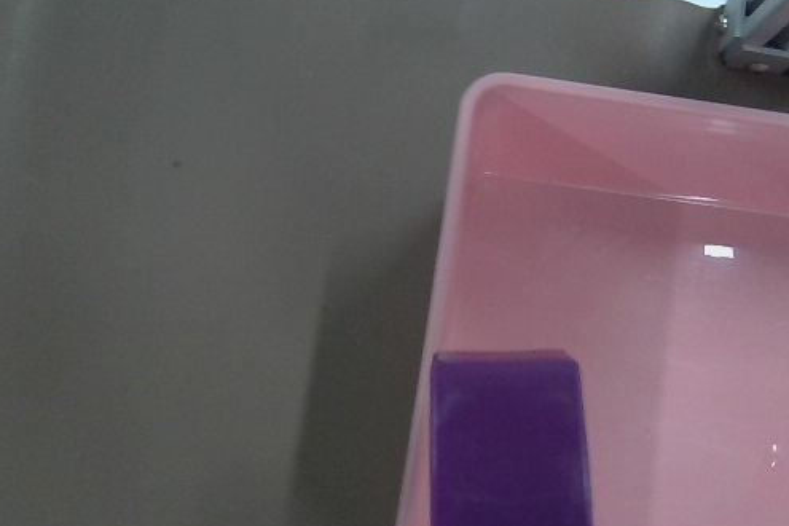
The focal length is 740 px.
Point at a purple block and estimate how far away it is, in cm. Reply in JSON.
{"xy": [510, 478], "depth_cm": 14.4}
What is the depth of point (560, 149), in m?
0.301
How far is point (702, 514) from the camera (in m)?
0.329
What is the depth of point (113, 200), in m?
0.342
